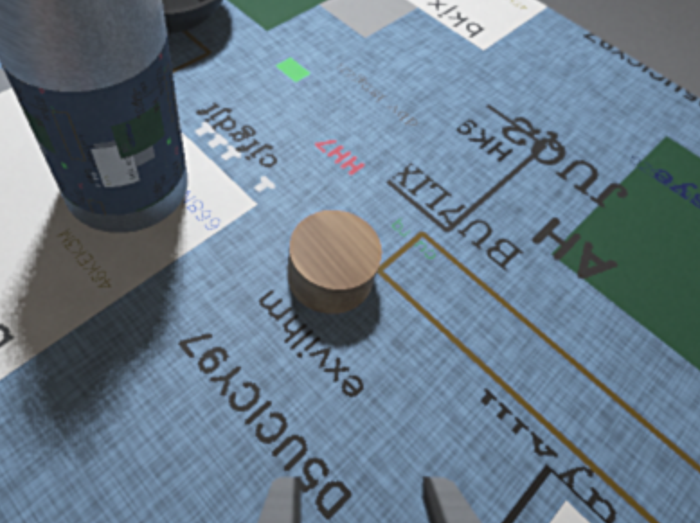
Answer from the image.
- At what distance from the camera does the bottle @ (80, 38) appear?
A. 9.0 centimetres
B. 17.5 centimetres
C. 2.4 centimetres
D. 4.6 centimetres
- B.
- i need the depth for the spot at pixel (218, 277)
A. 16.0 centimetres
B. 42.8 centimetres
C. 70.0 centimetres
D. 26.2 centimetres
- D.
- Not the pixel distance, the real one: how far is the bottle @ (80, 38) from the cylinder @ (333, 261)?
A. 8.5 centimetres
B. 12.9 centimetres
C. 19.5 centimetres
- B.
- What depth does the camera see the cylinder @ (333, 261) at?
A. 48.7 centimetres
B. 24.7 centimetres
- B.
